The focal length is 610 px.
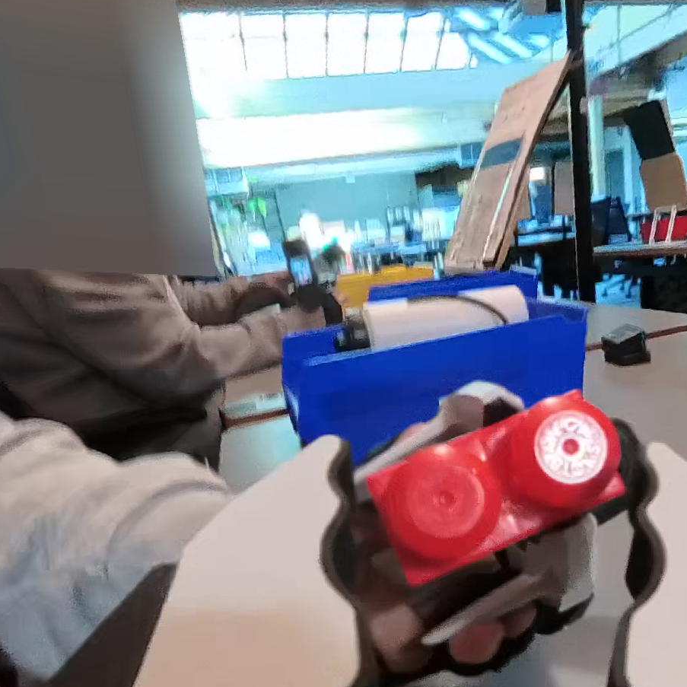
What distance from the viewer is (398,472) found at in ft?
0.43

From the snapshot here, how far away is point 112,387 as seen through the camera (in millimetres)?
1127

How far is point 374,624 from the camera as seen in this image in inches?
8.13

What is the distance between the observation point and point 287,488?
11.1 centimetres
